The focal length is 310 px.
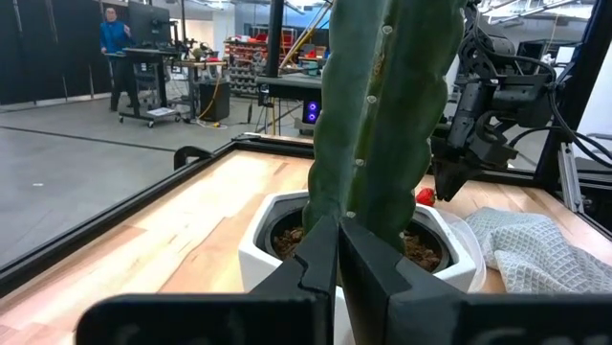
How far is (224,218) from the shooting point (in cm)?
47.0

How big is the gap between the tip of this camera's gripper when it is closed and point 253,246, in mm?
79

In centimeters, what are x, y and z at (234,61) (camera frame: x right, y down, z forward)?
(-110.4, -169.1, 460.8)

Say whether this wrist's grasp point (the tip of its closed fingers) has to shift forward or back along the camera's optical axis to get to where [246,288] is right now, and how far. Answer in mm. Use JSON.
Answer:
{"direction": "forward", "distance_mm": 74}

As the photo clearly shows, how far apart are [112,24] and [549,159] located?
177.03 inches

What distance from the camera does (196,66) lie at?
3.93 m

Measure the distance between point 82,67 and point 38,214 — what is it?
3.23 meters

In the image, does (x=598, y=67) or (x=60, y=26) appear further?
(x=60, y=26)

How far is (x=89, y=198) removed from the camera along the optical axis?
214.5cm

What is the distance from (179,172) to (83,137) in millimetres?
3536

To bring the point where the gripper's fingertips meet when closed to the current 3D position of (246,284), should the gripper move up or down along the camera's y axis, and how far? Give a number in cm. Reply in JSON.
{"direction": "down", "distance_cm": 4.5}

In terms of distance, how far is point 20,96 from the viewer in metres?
3.75

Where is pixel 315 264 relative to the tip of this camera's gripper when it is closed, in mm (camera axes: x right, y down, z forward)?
(-9, 1, -40)

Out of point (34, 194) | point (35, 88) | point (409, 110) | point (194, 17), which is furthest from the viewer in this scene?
point (194, 17)

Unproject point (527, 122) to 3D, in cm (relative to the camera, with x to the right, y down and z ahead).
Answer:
(31.6, -7.7, 44.2)

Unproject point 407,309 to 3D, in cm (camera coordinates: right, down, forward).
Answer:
(1.6, 2.1, 4.9)

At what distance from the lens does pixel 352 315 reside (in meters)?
0.08

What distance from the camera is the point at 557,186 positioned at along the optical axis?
67.3 centimetres

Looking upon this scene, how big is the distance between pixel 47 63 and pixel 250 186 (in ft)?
15.84

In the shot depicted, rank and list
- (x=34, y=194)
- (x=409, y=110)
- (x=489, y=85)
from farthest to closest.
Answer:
(x=34, y=194) → (x=489, y=85) → (x=409, y=110)

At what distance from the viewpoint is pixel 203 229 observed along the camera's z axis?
441 mm

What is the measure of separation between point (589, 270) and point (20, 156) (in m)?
3.75

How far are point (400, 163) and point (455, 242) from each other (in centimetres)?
7.5

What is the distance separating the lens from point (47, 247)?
355mm

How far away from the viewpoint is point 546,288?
0.32m

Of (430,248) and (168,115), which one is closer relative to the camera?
(430,248)

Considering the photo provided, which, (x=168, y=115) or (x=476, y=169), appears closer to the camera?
(x=476, y=169)
